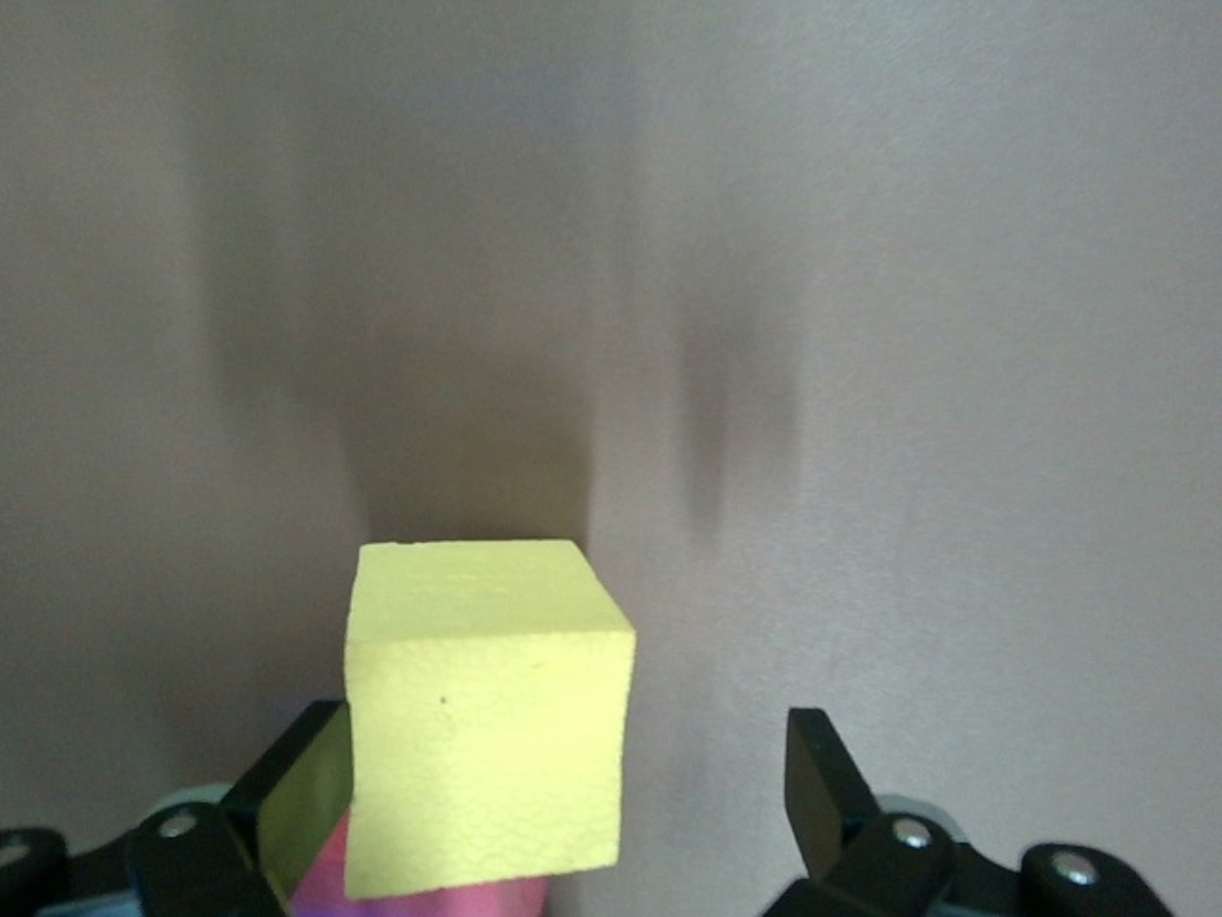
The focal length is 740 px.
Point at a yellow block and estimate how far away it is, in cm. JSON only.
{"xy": [489, 648], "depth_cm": 14.2}
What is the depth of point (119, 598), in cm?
23.0
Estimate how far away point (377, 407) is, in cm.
20.9
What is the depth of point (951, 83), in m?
0.179
